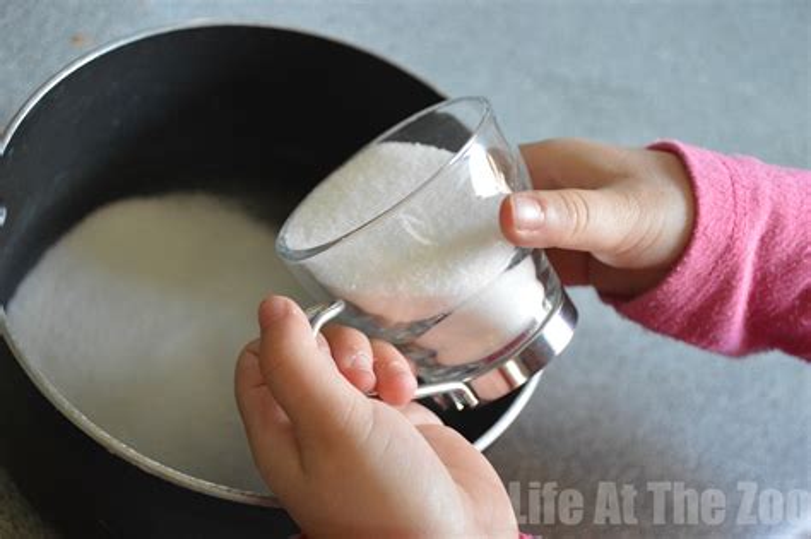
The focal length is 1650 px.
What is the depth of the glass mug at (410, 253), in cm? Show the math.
Endpoints: (370, 142), (490, 402)
Physical size ≈ 8.3 cm
Size in the image = sqrt((490 - 370)^2 + (402 - 142)^2) = 286 px
Distance = focal length * physical size / size in the image = 1650 * 8.3 / 286 = 47.9 cm
